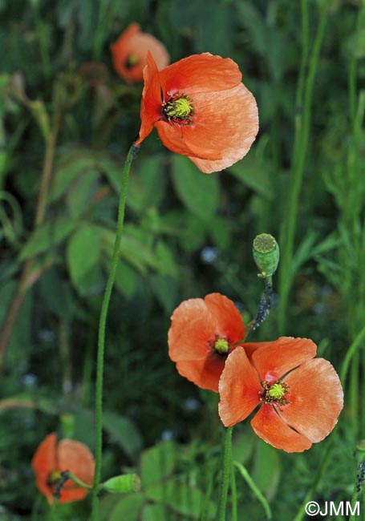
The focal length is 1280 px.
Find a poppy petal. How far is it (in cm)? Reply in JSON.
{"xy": [215, 129], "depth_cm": 45.8}
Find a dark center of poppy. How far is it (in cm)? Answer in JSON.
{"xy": [178, 109], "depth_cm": 45.1}
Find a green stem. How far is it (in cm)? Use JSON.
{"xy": [101, 331], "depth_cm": 46.0}
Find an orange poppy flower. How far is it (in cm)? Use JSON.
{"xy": [281, 393], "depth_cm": 44.8}
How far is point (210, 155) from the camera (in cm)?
43.7
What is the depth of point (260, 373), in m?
0.454
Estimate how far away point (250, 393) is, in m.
0.447
